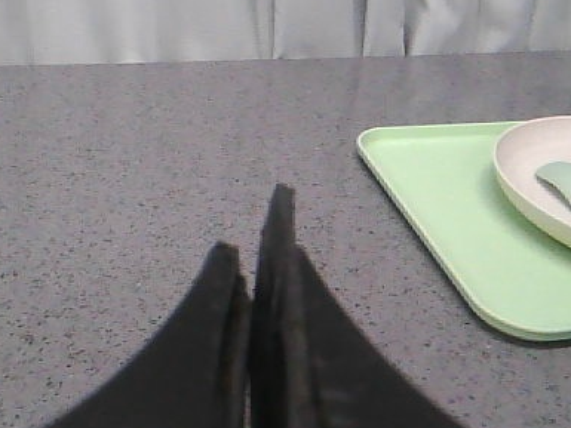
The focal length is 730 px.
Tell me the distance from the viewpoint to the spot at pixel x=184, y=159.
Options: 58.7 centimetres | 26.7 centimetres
58.7 centimetres
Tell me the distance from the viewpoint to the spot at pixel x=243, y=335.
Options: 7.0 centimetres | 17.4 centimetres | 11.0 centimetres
11.0 centimetres
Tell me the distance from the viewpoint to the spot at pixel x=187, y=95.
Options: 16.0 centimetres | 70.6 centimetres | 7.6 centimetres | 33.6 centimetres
70.6 centimetres
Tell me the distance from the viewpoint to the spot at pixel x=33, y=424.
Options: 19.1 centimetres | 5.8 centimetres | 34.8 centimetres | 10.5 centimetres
34.8 centimetres
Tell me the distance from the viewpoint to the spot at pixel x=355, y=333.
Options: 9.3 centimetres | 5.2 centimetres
9.3 centimetres
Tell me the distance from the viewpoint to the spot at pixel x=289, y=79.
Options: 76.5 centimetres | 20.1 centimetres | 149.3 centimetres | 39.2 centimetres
76.5 centimetres
